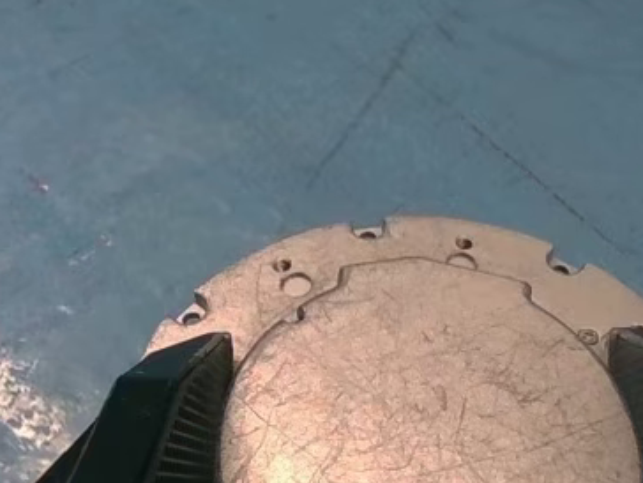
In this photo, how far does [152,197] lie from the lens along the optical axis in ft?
0.605

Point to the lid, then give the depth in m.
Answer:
(430, 473), 0.085 m

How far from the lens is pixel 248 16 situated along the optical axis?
24.2 cm

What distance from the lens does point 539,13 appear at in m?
0.251

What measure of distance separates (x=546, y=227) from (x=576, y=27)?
0.101 metres

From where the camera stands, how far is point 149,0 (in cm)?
24.6

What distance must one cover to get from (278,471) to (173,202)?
110 millimetres

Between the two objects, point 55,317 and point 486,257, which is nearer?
point 486,257

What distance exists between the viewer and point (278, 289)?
4.43 inches

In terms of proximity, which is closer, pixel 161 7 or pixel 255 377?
pixel 255 377

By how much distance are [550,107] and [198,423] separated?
0.558 feet

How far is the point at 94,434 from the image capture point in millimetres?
74

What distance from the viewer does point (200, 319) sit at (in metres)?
0.110

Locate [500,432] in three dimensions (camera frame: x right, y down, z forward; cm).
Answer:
(2.3, 2.5, 8.8)

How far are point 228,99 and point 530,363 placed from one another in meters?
0.143

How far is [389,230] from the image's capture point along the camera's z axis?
0.120 m

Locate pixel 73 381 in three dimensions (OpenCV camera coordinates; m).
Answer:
(-0.052, 0.030, 0.146)

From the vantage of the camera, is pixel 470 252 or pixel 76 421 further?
pixel 76 421
